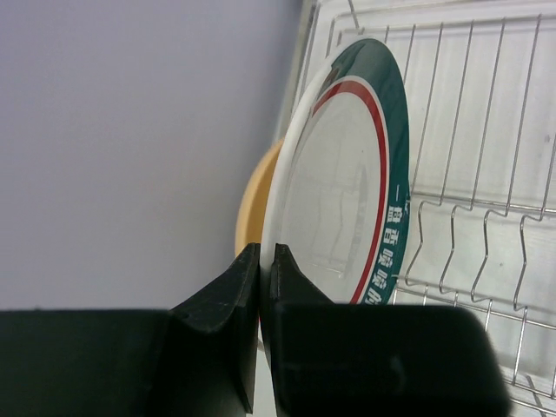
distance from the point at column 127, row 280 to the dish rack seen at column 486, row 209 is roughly 38.8 cm
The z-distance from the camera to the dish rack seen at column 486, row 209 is 36.3 cm.
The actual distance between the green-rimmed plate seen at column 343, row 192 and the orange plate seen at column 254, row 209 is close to 8.1 cm.
